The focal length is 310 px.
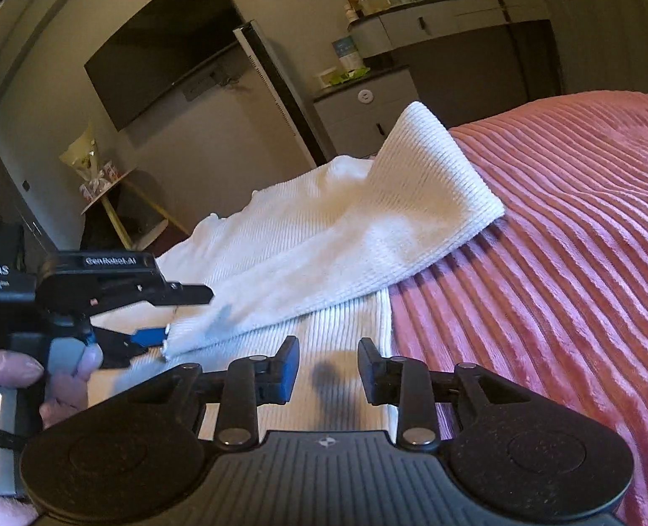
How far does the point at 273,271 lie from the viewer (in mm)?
272

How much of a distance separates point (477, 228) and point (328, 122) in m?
1.086

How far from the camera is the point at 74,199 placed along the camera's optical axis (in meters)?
1.778

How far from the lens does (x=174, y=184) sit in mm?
1761

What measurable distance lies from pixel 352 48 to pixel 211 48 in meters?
0.702

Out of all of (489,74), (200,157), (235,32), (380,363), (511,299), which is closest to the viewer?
(380,363)

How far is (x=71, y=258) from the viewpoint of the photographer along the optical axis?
0.516 ft

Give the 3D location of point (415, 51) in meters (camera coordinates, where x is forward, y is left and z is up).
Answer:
(1.248, -0.445, 1.053)

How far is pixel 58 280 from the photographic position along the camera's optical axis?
150mm

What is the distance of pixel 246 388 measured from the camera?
0.077 metres

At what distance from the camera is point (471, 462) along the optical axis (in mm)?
44

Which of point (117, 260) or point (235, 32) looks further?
point (235, 32)

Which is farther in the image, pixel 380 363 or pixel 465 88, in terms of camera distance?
pixel 465 88

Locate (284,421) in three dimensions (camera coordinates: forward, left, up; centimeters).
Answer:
(15.8, 2.2, -8.8)

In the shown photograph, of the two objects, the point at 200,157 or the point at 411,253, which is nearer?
the point at 411,253

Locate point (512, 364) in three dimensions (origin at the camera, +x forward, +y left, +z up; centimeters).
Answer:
(13.0, -9.4, -5.0)

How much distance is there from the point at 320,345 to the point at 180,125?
1.813 meters

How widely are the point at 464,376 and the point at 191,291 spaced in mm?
204

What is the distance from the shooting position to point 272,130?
5.229 feet

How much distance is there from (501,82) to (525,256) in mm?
1705

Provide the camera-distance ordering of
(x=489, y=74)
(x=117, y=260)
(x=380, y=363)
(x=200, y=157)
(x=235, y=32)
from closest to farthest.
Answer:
(x=380, y=363) < (x=117, y=260) < (x=235, y=32) < (x=489, y=74) < (x=200, y=157)

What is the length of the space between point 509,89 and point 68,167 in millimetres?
2891

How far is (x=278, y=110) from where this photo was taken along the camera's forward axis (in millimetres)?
1525
